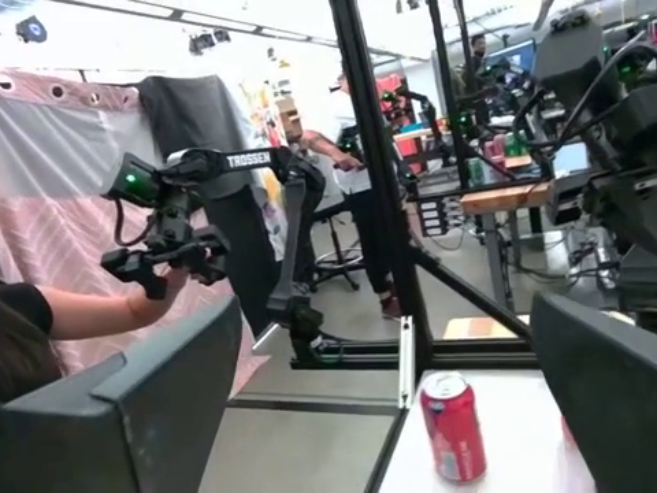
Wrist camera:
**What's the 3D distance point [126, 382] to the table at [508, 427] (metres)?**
roughly 0.645 m

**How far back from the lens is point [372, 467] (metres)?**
roughly 0.636 m

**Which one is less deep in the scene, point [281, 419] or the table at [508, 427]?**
the table at [508, 427]

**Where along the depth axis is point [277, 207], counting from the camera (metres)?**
roughly 3.332 m

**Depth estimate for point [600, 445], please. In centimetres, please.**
roughly 8.2 cm

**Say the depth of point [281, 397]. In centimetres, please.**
roughly 241.0 cm

